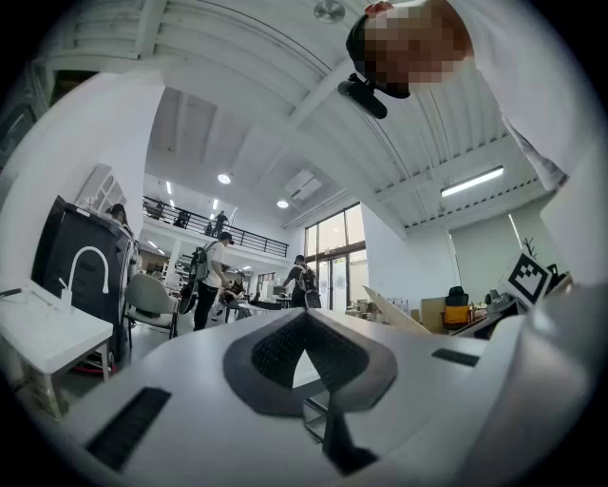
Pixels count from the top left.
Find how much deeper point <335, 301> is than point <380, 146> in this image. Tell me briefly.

About 3.41 m further away.

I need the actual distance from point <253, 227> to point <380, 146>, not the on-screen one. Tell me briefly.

~6.42 m

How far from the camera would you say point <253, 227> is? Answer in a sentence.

The depth is 6.92 m.

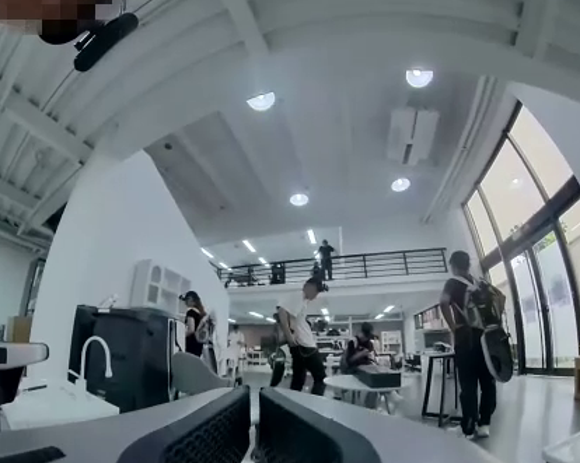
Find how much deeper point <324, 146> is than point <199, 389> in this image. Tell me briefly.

About 4.46 m further away.

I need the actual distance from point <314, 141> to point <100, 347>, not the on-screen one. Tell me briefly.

~5.61 m

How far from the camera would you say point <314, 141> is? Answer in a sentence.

The depth is 5.31 m.

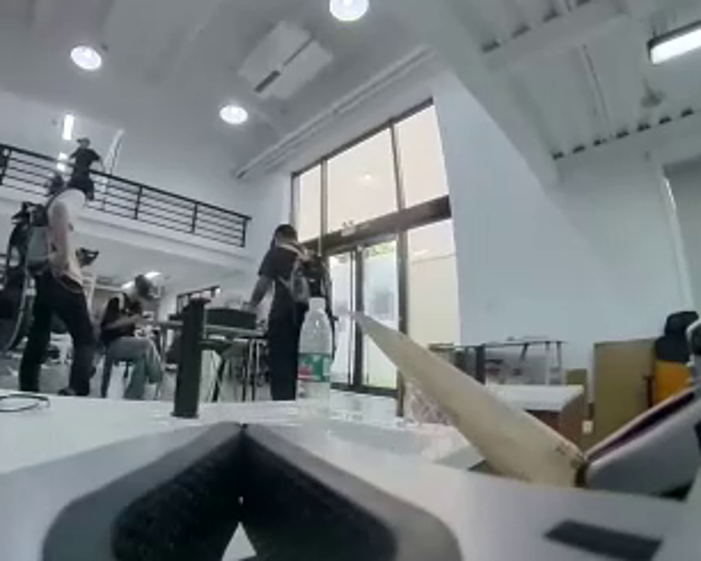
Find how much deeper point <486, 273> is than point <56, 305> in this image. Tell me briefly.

About 2.71 m further away.

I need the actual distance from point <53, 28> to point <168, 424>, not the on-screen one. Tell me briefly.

~6.66 m

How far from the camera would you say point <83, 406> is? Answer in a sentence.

The depth is 0.39 m.

